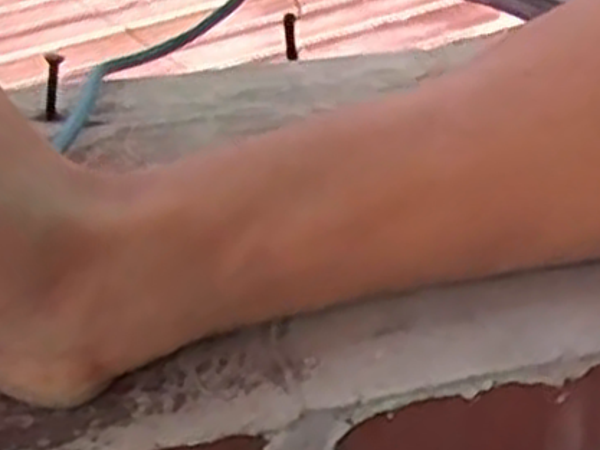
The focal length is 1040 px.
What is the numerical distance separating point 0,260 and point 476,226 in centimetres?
12.4

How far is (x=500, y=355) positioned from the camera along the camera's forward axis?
0.904 feet

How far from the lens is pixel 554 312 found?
0.289m

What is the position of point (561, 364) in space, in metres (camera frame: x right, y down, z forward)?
(0.070, 0.037, 0.276)

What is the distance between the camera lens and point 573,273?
0.303 m

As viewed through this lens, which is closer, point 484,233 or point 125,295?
point 125,295

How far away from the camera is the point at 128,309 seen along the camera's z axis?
250mm

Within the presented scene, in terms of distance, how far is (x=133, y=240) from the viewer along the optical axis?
247 mm

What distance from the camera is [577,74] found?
0.295m

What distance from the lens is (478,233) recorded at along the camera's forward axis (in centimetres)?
28.1

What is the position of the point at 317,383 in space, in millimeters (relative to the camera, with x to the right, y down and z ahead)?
(5, 40, 273)

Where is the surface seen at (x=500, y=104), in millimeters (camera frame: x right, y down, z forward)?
(57, -34, 289)

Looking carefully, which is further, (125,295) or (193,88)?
(193,88)

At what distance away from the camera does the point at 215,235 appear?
259mm

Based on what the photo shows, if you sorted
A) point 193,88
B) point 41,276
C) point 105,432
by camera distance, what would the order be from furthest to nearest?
point 193,88, point 105,432, point 41,276

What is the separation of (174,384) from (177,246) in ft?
0.136

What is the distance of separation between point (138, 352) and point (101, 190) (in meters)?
0.042

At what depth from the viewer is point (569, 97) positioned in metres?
0.291

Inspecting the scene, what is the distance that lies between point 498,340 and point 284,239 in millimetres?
66

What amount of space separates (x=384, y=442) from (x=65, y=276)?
0.093m

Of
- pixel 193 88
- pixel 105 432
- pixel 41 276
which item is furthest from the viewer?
pixel 193 88

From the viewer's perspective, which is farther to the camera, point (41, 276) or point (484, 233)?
point (484, 233)
